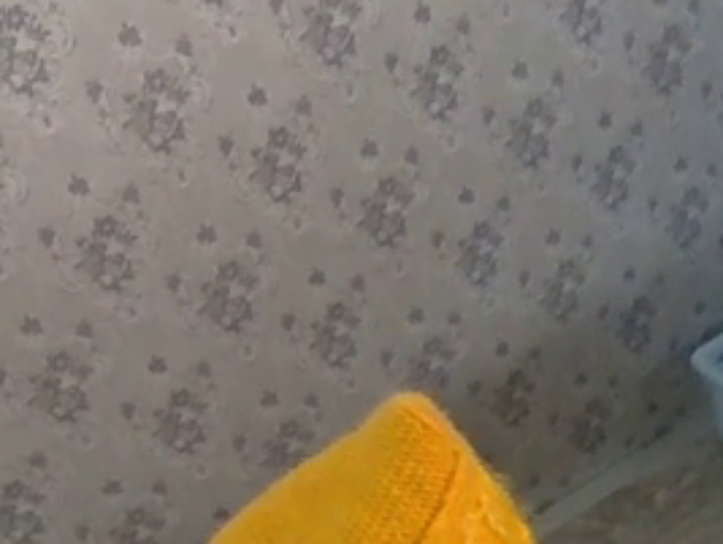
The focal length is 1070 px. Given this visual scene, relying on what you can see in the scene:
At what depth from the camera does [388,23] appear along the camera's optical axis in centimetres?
64.0

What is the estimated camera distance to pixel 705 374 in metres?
0.810

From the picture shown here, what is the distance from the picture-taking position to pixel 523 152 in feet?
2.395

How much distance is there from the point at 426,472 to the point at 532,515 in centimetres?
81.8

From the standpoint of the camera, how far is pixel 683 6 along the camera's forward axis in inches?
29.65

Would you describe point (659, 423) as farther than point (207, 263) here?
Yes

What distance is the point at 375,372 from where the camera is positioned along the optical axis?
734 millimetres

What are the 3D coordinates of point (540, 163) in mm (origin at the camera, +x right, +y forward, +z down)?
(117, 740, -73)

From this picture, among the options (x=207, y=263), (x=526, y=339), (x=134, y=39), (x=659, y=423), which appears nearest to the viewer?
(x=134, y=39)

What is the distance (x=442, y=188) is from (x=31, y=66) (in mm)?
285

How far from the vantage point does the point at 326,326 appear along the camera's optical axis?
69.8 cm

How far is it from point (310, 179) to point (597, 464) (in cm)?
36.9

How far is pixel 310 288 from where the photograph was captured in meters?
0.680

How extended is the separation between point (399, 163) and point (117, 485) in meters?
0.270

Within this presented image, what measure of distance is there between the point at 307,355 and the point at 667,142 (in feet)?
0.996

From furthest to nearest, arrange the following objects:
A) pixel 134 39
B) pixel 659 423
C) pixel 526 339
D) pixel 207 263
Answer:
1. pixel 659 423
2. pixel 526 339
3. pixel 207 263
4. pixel 134 39

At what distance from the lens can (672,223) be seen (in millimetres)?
826

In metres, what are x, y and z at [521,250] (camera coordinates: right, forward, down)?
(0.107, 0.760, -0.015)

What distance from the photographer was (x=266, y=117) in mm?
621

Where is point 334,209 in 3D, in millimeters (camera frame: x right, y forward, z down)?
(-18, 669, -39)

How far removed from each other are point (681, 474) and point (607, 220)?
0.683 feet

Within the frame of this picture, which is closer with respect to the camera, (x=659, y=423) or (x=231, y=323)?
(x=231, y=323)
